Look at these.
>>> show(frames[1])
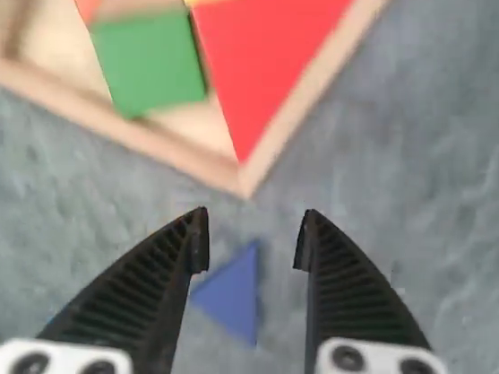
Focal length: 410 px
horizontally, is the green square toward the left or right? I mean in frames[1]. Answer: Left
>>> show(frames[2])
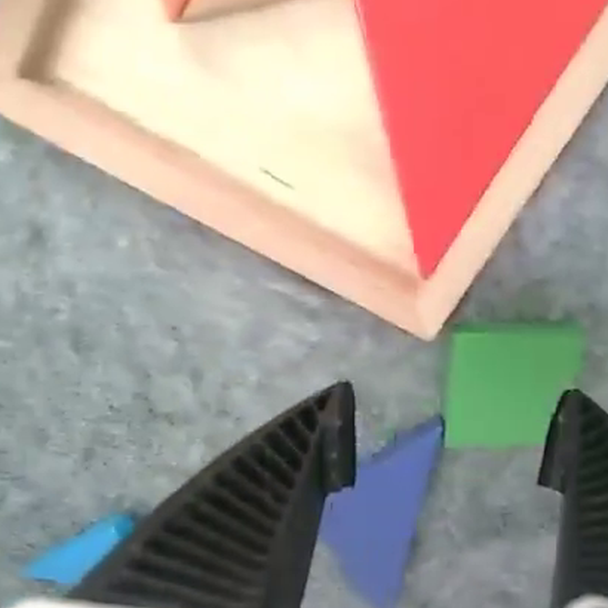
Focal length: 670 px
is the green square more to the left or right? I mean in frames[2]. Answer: Right
